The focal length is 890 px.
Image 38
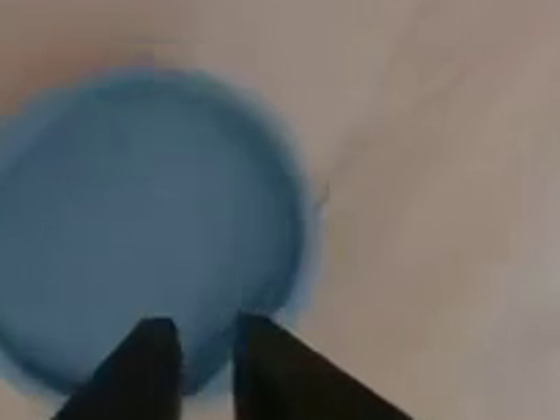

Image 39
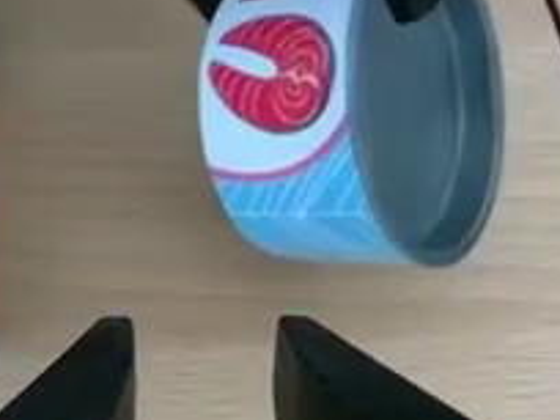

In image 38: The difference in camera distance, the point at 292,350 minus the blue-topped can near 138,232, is -0.06 metres.
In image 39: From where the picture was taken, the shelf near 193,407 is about 0.20 metres away.
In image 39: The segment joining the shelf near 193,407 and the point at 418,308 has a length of 0.06 metres.
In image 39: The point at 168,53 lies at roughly 0.24 metres from the camera.
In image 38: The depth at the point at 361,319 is 0.23 metres.
